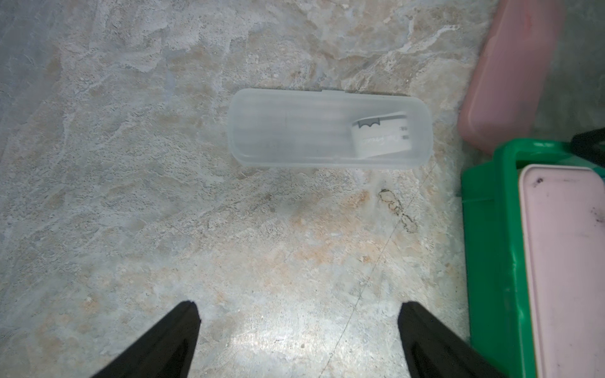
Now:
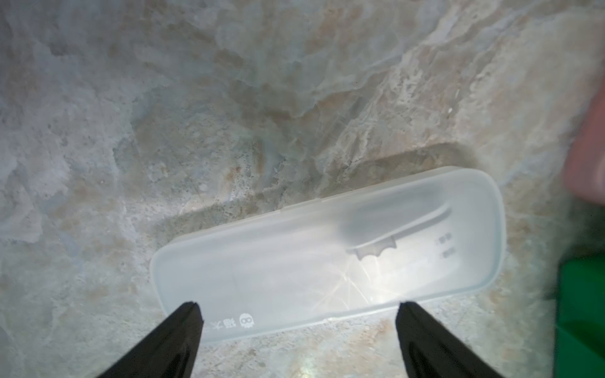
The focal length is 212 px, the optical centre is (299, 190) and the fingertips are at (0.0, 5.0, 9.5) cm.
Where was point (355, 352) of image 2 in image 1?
[342, 213]
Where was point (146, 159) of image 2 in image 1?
[248, 51]
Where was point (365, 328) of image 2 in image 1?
[352, 194]
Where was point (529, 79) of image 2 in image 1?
[439, 79]
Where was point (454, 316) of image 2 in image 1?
[407, 198]
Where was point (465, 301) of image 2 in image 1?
[413, 188]
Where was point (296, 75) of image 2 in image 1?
[340, 42]
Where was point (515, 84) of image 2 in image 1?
[434, 79]
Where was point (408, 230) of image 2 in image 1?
[386, 117]
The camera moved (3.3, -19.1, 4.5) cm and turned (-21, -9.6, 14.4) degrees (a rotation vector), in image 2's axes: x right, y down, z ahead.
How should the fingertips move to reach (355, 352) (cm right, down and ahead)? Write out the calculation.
Same point in image 1: (342, 213)
Lens distortion: small
Without the rotation = (342, 213) rotated by (21, 9.6, -14.4) degrees = (378, 116)
Parallax in y = 116 - 352 = -236 px
Pixels from centre = 116 - 190 = -74 px
Depth = (focal length · move down - pixels from centre · move ahead) / parallax = (212 · (-19.1) - (-74) · 4.5) / (-236) = (-4049.2 - (-333)) / (-236) = -3716.2 / (-236) = 15.7 cm
Right of the camera ≈ 4.2 cm
Down from the camera ≈ 11.3 cm
From the fingertips = (right, down, depth) - fingertips = (4.2, 11.3, 15.7) - (0.0, 5.0, 9.5) = (4.2, 6.3, 6.2) cm
Would closing now pinch that exact spot? no
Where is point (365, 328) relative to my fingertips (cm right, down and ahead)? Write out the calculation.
Same point in image 1: (352, 194)
Lens distortion: small
Without the rotation = (352, 194) rotated by (21, 9.6, -14.4) degrees = (386, 91)
Parallax in y = 91 - 328 = -237 px
Pixels from centre = 91 - 190 = -99 px
Depth = (focal length · move down - pixels from centre · move ahead) / parallax = (212 · (-19.1) - (-99) · 4.5) / (-237) = (-4049.2 - (-445.5)) / (-237) = -3603.7 / (-237) = 15.2 cm
Right of the camera ≈ 4.7 cm
Down from the camera ≈ 9.3 cm
From the fingertips = (right, down, depth) - fingertips = (4.7, 9.3, 15.2) - (0.0, 5.0, 9.5) = (4.7, 4.3, 5.7) cm
Would closing now pinch that exact spot? no
